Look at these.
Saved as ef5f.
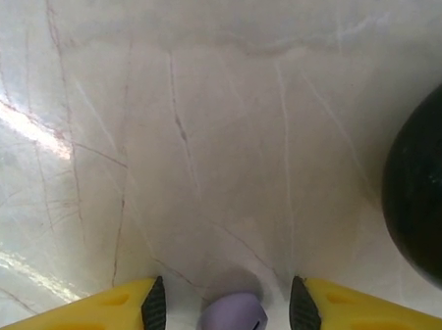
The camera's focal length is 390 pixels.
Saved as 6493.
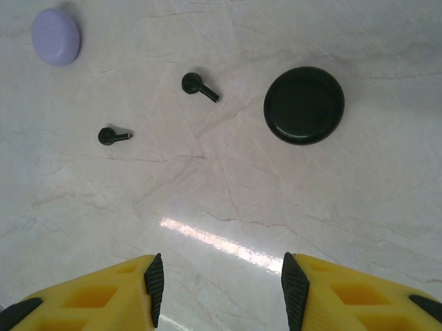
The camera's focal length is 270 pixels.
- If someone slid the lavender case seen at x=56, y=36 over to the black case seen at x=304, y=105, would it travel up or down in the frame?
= down
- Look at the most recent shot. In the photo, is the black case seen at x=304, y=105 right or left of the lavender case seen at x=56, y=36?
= right
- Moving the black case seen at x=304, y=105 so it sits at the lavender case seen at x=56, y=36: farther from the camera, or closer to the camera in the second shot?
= farther
